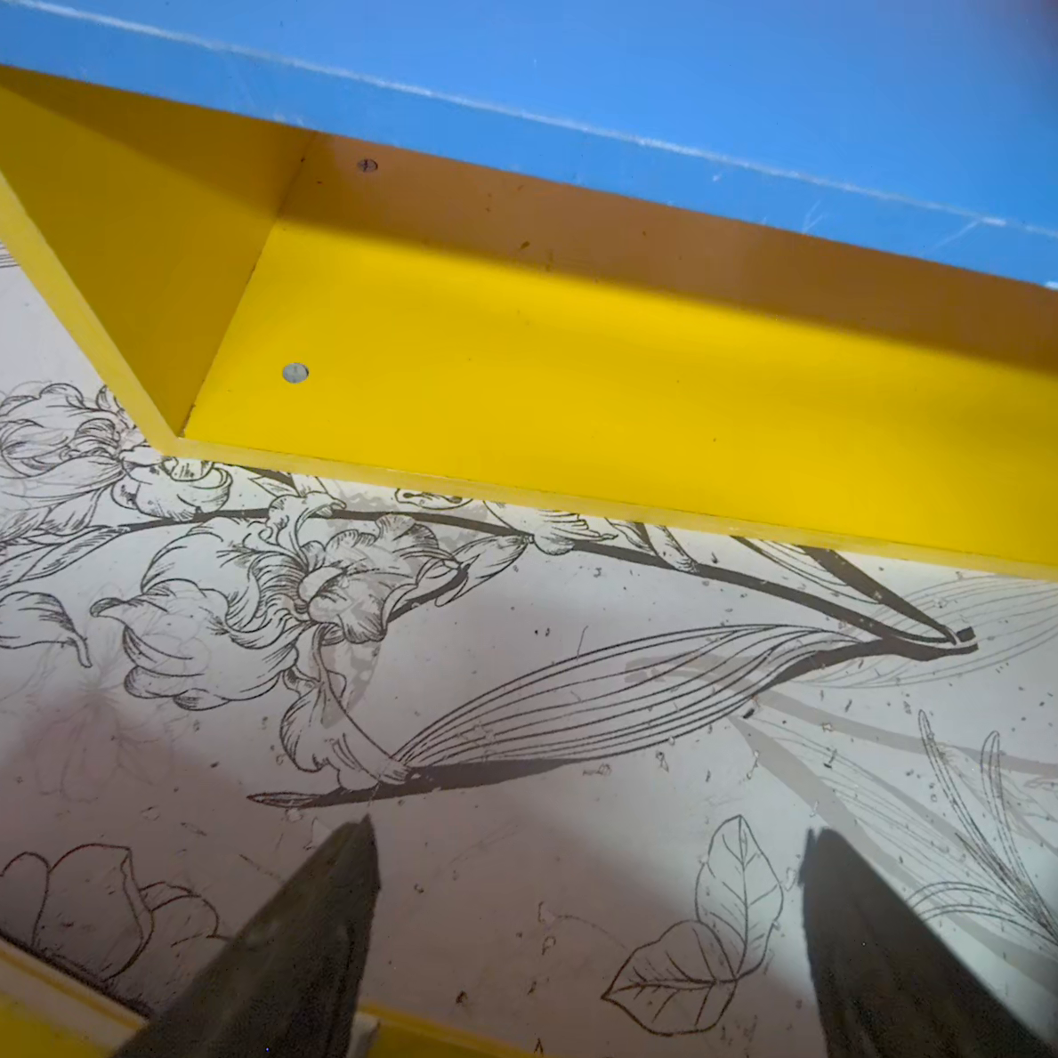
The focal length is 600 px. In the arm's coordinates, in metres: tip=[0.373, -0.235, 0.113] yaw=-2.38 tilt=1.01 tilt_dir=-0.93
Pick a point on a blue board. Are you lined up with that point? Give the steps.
Blue board: pixel (972, 135)
Spot straight below the gripper: (513, 884)
Gap right in the image ≈ 0.089 m
Gap up in the image ≈ 0.144 m
Image right, in the arm's axes = (cos(yaw), sin(yaw)) = (cos(-2.38), sin(-2.38)) = (-0.724, -0.690)
Image up, in the arm's axes = (-sin(yaw), cos(yaw)) = (0.690, -0.724)
Move = gap right × image right + gap up × image up = 0.089 × (-0.724, -0.690) + 0.144 × (0.690, -0.724) = (0.035, -0.166) m
Target = tip + move = (0.373, -0.235) + (0.035, -0.166) = (0.408, -0.401) m
Distance to move = √(0.035² + (-0.166)²) = 0.170 m
Lined up (within 0.02 m)? 0.170 ≥ 0.02, so no
